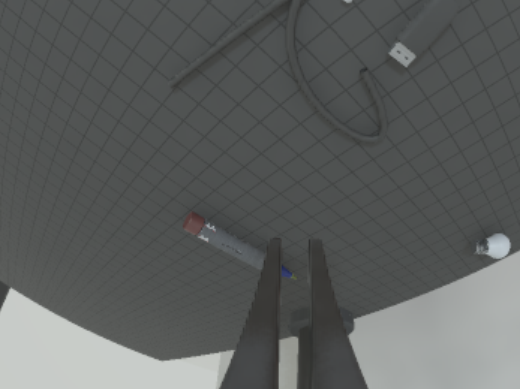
(1) Which way should I jog the tool to line it up with the marker at (227, 241), left or right?
Solution: left
(2) Going 3.6 centimetres along the direction the fingers point: short of the bulb at (492, 246) still?
Solution: yep
(3) How far in the gripper's pointing direction does the marker at (227, 241) lie beyond the fingertips, in centimeters? A rough figure will do.
Solution: 8
(4) Along the direction of approach, how far does point (430, 93) lie ahead of the tips, in centimeters? A rough figure will do.
Solution: 9
(5) Is 4.5 centimetres more than the distance from the fingertips to point (210, 86)?
Solution: nope
(6) Point (351, 229): how far in front of the fingers, along the direction the hand points, in centimeters? A rough figure will do.
Solution: 9
(7) To get my fingers lined up with the bulb at (492, 246), which way and how far do I move sideways, in centimeters? A rough figure will do. Use signs: + is right.
Solution: +18
